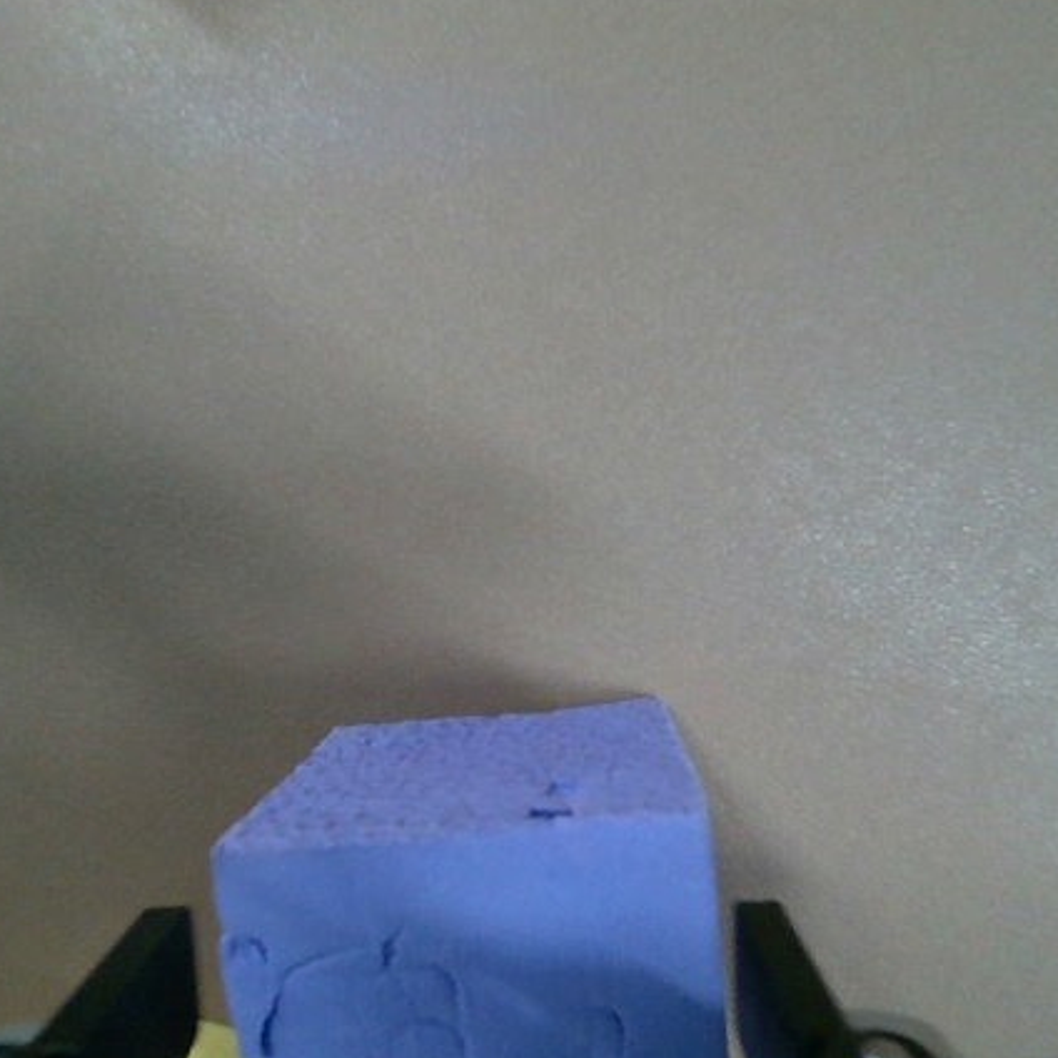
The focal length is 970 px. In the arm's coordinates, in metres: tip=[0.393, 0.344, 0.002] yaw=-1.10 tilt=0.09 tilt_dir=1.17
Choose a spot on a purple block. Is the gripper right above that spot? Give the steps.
Purple block: pixel (470, 959)
Going straight down, the gripper lands at: (465, 922)
Error right in the picture ≈ 0.007 m
Error up in the picture ≈ 0.016 m, ignoring height (the point only appears below the landing spot because of the viewpoint)
Picture right, in the arm's axes = (cos(yaw), sin(yaw)) = (cos(-1.10), sin(-1.10)) = (0.454, -0.891)
Picture up, in the arm's axes = (-sin(yaw), cos(yaw)) = (0.891, 0.454)
Move = error right * picture right + error up * picture up = 0.007 * (0.454, -0.891) + 0.016 * (0.891, 0.454) = (0.017, 0.001) m
Goal = tip + move = (0.393, 0.344) + (0.017, 0.001) = (0.410, 0.345) m
Length of the move = sqrt(0.017^2 + 0.001^2) = 0.017 m
Lined up (within 0.02 m)? 0.017 < 0.02, so yes
